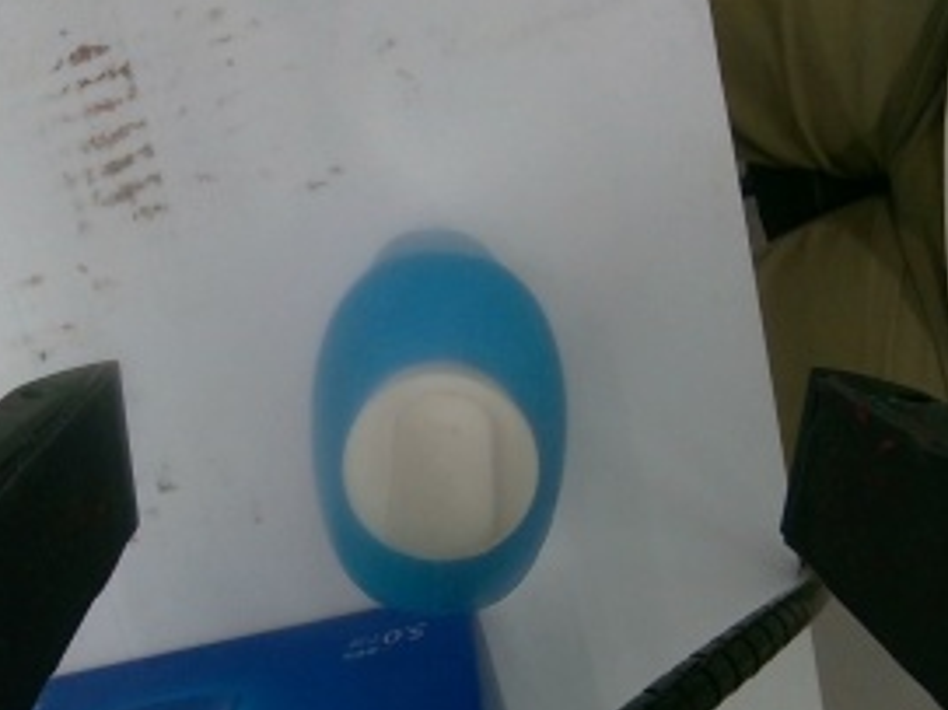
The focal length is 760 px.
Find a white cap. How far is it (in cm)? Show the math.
Position in the image: (439, 442)
Opposite edges: (344, 463), (536, 463)
Apparent span = 536 - 344 = 192 px
True span ≈ 3.1 cm
Distance = focal length * true span / apparent span = 760 * 3.1 / 192 = 12.3 cm
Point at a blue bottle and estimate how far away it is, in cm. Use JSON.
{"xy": [439, 393], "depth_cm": 11.9}
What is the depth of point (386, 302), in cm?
15.1
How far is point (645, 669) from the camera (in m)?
0.326
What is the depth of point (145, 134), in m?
0.302
